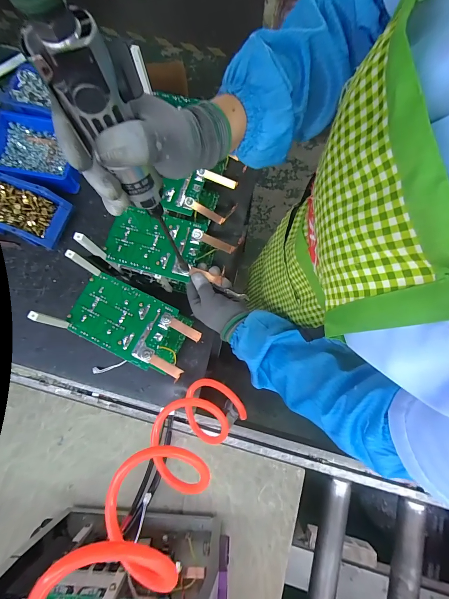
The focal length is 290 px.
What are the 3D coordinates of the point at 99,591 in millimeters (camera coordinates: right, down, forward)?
(-164, 383, 379)

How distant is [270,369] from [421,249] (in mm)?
269

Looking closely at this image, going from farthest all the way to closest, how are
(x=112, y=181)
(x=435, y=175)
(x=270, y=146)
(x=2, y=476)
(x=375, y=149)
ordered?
(x=2, y=476)
(x=270, y=146)
(x=112, y=181)
(x=375, y=149)
(x=435, y=175)

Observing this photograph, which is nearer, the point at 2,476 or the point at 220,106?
the point at 220,106

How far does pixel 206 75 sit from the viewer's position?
1659 millimetres

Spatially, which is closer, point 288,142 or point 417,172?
point 417,172

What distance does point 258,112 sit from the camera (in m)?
0.259

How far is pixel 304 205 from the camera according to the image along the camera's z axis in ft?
1.445

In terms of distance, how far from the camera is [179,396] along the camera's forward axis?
22.89 inches

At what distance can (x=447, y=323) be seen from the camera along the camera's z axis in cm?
15.6

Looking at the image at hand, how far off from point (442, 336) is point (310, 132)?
258 millimetres

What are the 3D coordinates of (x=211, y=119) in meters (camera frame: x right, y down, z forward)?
(-0.012, -0.159, 0.254)

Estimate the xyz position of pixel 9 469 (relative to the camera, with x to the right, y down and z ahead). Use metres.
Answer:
(-0.424, 0.335, 0.569)

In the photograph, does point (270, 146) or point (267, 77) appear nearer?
point (267, 77)

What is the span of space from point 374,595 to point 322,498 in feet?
0.949

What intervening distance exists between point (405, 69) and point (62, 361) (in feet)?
2.222

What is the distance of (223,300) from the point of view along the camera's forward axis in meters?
0.467

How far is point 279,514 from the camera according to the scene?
1.773ft

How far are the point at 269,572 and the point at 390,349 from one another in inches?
22.78

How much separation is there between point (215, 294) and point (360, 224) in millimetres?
303

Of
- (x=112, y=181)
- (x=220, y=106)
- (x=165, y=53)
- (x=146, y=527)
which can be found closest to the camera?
(x=112, y=181)

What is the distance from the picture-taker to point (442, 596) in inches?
26.98

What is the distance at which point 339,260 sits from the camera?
21.5cm
